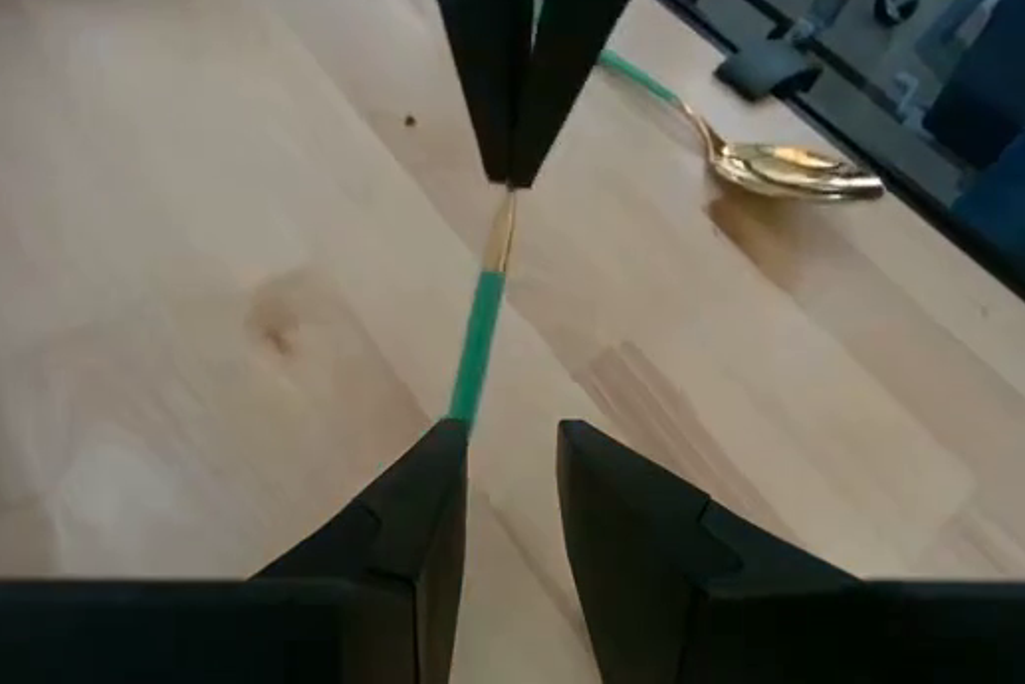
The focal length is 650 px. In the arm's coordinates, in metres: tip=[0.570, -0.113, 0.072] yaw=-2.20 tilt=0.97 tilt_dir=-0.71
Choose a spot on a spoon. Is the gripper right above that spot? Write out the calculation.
Spoon: pixel (782, 171)
Where the gripper would land: (471, 564)
Error right in the picture: about 0.119 m
Error up in the picture: about 0.145 m
Picture right, in the arm's axes = (cos(yaw), sin(yaw)) = (cos(-2.20), sin(-2.20)) = (-0.589, -0.808)
Picture up, in the arm's axes = (-sin(yaw), cos(yaw)) = (0.808, -0.589)
Move = error right * picture right + error up * picture up = 0.119 * (-0.589, -0.808) + 0.145 * (0.808, -0.589) = (0.047, -0.182) m
New position = tip + move = (0.570, -0.113) + (0.047, -0.182) = (0.617, -0.295) m
Distance to move = sqrt(0.047^2 + (-0.182)^2) = 0.188 m
Lined up (within 0.02 m)? 0.188 >= 0.02, so no
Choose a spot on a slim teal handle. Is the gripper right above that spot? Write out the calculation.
Slim teal handle: pixel (472, 375)
Where the gripper would land: (471, 564)
Error right in the picture: about 0.000 m
Error up in the picture: about 0.054 m
Picture right, in the arm's axes = (cos(yaw), sin(yaw)) = (cos(-2.20), sin(-2.20)) = (-0.589, -0.808)
Picture up, in the arm's axes = (-sin(yaw), cos(yaw)) = (0.808, -0.589)
Move = error right * picture right + error up * picture up = 0.000 * (-0.589, -0.808) + 0.054 * (0.808, -0.589) = (0.044, -0.032) m
New position = tip + move = (0.570, -0.113) + (0.044, -0.032) = (0.614, -0.145) m
Distance to move = sqrt(0.044^2 + (-0.032)^2) = 0.054 m
Lined up (within 0.02 m)? 0.054 >= 0.02, so no
